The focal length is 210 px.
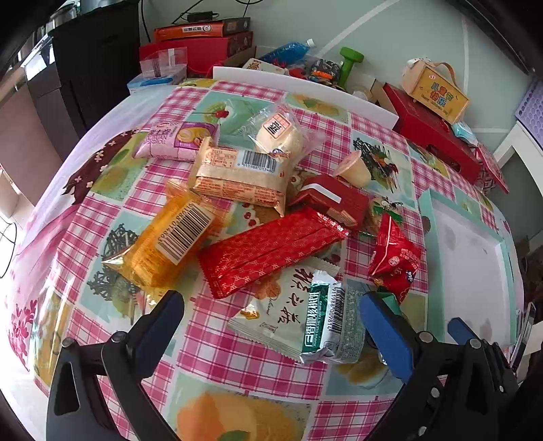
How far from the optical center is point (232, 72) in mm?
333

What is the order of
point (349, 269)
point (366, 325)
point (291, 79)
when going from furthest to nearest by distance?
1. point (291, 79)
2. point (349, 269)
3. point (366, 325)

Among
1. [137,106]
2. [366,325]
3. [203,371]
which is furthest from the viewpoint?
[137,106]

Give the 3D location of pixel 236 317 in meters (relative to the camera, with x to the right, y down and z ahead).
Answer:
(-0.026, 0.064, 0.148)

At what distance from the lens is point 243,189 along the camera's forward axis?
18.9 centimetres

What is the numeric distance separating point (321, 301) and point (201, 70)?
60.2 cm

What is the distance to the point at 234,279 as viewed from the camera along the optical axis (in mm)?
146

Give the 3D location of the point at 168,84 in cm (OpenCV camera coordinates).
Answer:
(-24.6, -35.8, 36.0)

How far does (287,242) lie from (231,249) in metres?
0.046

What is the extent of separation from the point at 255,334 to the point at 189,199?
0.381 feet

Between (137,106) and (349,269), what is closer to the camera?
(349,269)

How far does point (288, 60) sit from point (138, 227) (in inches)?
23.57

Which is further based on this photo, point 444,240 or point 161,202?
point 444,240

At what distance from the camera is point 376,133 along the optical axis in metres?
0.306

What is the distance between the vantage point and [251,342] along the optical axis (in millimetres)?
153

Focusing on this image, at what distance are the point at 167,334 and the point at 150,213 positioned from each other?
152mm

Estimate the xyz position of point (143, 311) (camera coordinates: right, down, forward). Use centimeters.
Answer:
(-11.2, 6.8, 14.9)

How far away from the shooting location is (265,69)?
40.5 centimetres

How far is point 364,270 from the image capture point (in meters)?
0.197

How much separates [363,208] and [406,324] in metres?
0.152

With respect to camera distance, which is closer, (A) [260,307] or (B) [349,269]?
(A) [260,307]

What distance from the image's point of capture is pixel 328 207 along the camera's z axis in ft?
0.653

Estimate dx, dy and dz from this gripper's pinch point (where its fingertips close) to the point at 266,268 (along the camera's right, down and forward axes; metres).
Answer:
(-0.003, -0.009, 0.021)

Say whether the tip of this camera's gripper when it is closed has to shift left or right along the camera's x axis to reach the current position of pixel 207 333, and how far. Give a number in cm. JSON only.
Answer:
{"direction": "left", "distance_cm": 5.1}

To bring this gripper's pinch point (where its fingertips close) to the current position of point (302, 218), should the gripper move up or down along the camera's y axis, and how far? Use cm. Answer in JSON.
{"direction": "up", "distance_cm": 4.8}

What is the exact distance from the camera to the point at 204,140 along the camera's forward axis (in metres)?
0.195

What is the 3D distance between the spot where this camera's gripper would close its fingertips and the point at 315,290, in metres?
0.041
